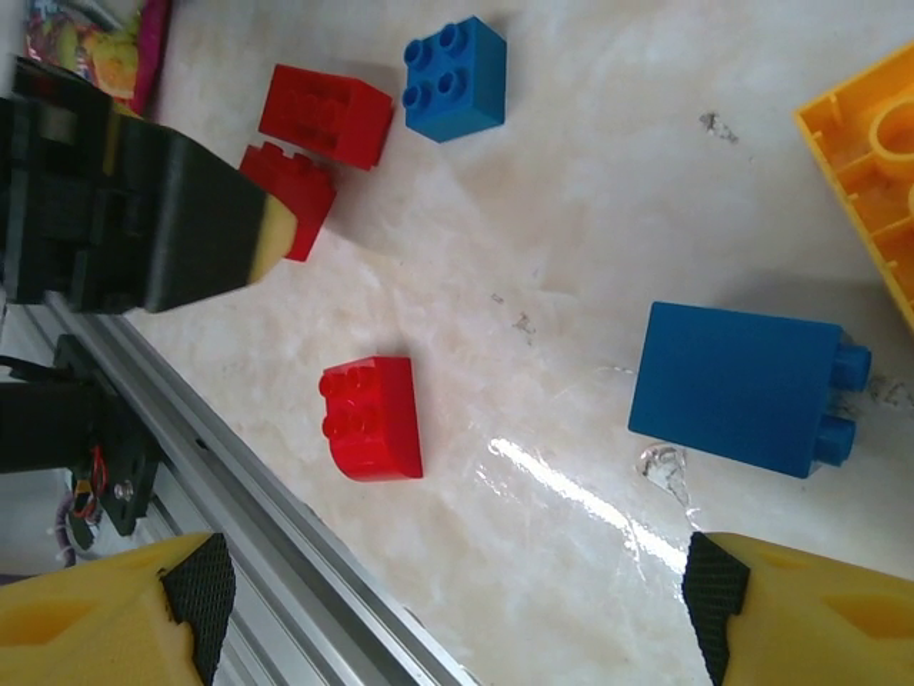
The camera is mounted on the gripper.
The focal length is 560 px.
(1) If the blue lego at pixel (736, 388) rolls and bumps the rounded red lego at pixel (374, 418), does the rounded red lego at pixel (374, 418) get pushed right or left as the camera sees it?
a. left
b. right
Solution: a
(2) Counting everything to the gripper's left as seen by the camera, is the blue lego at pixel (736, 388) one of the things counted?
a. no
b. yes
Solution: a
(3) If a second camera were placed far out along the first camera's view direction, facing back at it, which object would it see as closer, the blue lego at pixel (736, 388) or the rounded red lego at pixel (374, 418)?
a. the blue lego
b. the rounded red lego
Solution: b
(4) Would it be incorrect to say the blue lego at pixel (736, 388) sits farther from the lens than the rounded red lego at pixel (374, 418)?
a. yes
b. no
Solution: a
